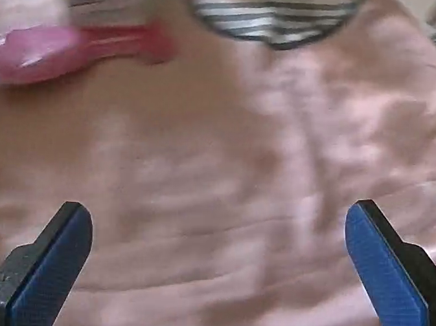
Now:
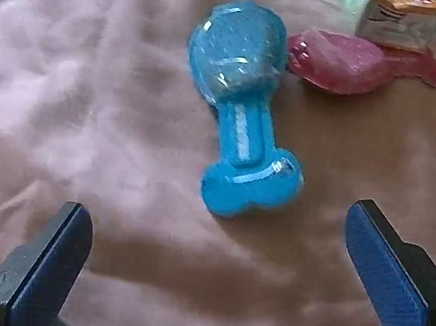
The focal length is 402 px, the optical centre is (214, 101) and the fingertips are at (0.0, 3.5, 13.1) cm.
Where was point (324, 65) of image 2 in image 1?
[5, 60]
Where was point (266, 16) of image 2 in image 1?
out of view
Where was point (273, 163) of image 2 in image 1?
out of view
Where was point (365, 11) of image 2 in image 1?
out of view
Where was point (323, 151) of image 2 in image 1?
[3, 142]
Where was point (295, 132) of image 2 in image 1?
out of view
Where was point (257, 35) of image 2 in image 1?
out of view
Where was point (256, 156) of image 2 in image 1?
out of view
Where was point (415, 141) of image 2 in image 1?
[107, 124]
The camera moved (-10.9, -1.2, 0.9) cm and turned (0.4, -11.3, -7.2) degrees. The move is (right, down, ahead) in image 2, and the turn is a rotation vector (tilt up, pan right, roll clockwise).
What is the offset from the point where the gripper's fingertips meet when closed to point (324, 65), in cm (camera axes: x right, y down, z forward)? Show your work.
Match in image 1: (5, 60)
Lens distortion: too large to triangulate
Depth ≈ 17.5 cm
Right of the camera = (x - centre x) · depth / focal length = (324 - 214) · 17.5 / 402 = 4.8 cm
Down from the camera = (y - centre y) · depth / focal length = (65 - 101) · 17.5 / 402 = -1.6 cm
From the fingertips = (right, down, depth) - fingertips = (4.8, -1.6, 17.5) - (0.0, 3.5, 13.1) = (4.8, -5.1, 4.4) cm
Is that point where the fingertips would close? no
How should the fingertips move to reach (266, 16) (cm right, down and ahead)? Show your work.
Match in image 1: out of view, so can't triangulate
Depth ≈ 17.5 cm
Right of the camera = (x - centre x) · depth / focal length = (266 - 214) · 17.5 / 402 = 2.3 cm
Down from the camera = (y - centre y) · depth / focal length = (16 - 101) · 17.5 / 402 = -3.7 cm
From the fingertips = (right, down, depth) - fingertips = (2.3, -3.7, 17.5) - (0.0, 3.5, 13.1) = (2.3, -7.2, 4.4) cm
Is that point where the fingertips would close? no
